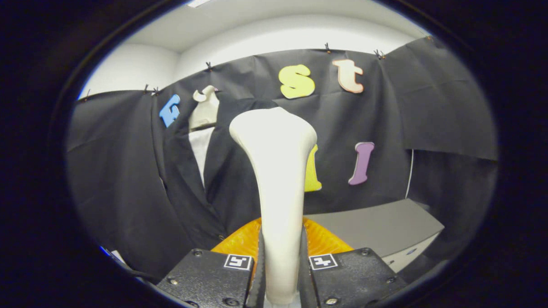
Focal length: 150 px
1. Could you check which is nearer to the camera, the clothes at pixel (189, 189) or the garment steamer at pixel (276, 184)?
garment steamer
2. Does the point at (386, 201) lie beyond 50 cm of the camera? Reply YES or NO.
YES
